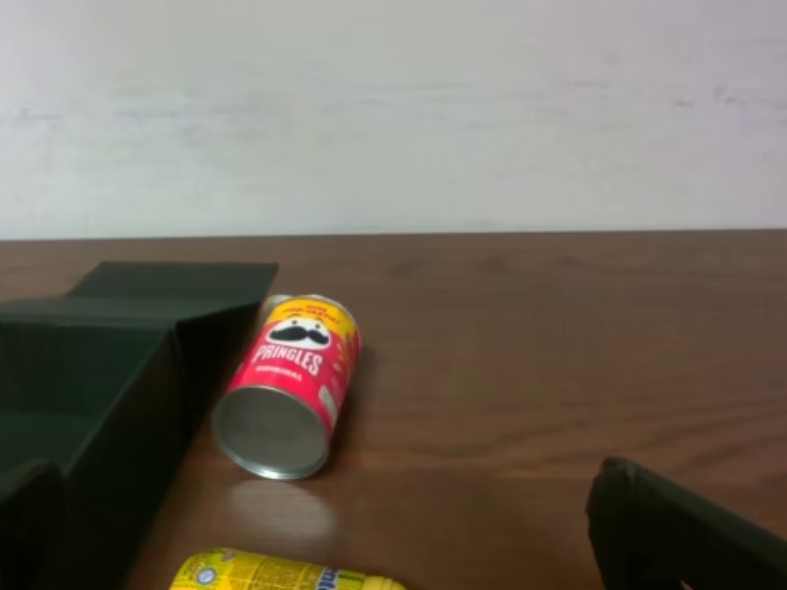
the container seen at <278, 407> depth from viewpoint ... 11.5 in
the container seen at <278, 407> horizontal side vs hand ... left
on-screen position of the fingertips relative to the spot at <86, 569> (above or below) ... above
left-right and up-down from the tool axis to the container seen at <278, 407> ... left by 0.9 in, down by 4.0 in
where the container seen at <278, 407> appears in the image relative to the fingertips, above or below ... above
